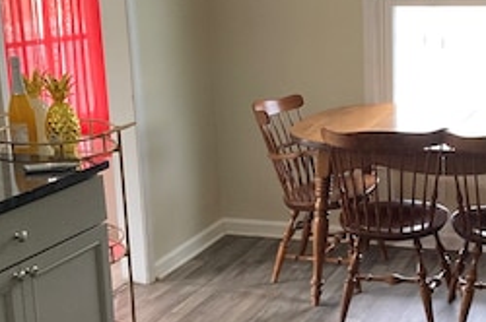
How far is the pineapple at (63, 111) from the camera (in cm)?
313.3
